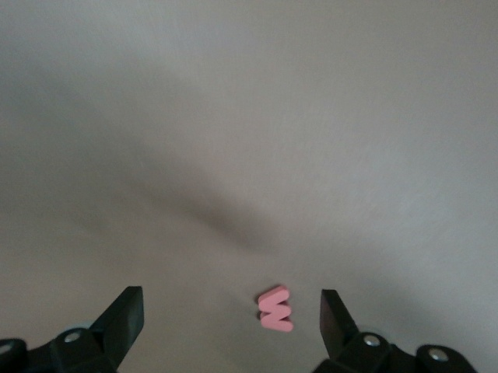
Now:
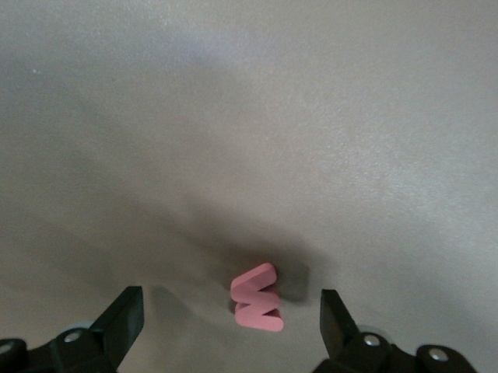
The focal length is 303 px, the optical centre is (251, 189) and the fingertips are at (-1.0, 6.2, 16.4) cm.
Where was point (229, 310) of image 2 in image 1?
[256, 317]
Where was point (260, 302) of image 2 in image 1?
[278, 311]
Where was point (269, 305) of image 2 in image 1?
[284, 313]
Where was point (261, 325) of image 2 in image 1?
[278, 328]
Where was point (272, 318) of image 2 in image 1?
[286, 323]
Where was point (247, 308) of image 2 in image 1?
[268, 315]
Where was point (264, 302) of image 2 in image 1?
[281, 311]
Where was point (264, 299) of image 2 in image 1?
[280, 309]
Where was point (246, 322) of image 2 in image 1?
[267, 325]
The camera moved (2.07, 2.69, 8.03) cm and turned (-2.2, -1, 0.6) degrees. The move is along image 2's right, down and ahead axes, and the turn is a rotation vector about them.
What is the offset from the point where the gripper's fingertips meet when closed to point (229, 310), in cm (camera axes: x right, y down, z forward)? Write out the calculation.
Same point in image 1: (256, 317)
Lens distortion: small
Corrected for the turn = (256, 317) rotated by (2.2, 1, -0.6) degrees = (262, 303)
Parallax in x = 262 − 229 = 33 px
Pixels from centre = 262 − 251 = 11 px
Depth = (focal length × move right − pixels from centre × move ahead) ÷ parallax = (303 × 2.07 − 11 × 8.03) ÷ 33 = (627.21 − 88.33) ÷ 33 = 538.88 ÷ 33 = 16.3 cm
Right of the camera = (x − centre x) × depth ÷ focal length = (229 − 251) × 16.3 ÷ 303 = -1.2 cm
Down from the camera = (y − centre y) × depth ÷ focal length = (310 − 189) × 16.3 ÷ 303 = 6.5 cm
Offset = (right, down, depth) − fingertips = (-1.2, 6.5, 16.3) − (-1.0, 6.2, 16.4) = (-0.2, 0.3, -0.1) cm
Would closing now pinch that exact spot? yes
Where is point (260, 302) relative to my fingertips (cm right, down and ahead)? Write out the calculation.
Same point in image 1: (278, 311)
Lens distortion: small
Corrected for the turn = (278, 311) rotated by (2.2, 1, -0.6) degrees = (284, 298)
Parallax in x = 284 − 260 = 24 px
Pixels from centre = 284 − 251 = 33 px
Depth = (focal length × move right − pixels from centre × move ahead) ÷ parallax = (303 × 2.07 − 33 × 8.03) ÷ 24 = (627.21 − 264.99) ÷ 24 = 362.22 ÷ 24 = 15.1 cm
Right of the camera = (x − centre x) × depth ÷ focal length = (260 − 251) × 15.1 ÷ 303 = 0.4 cm
Down from the camera = (y − centre y) × depth ÷ focal length = (302 − 189) × 15.1 ÷ 303 = 5.6 cm
Offset = (right, down, depth) − fingertips = (0.4, 5.6, 15.1) − (-1.0, 6.2, 16.4) = (1.4, -0.6, -1.3) cm
Would closing now pinch that exact spot? yes
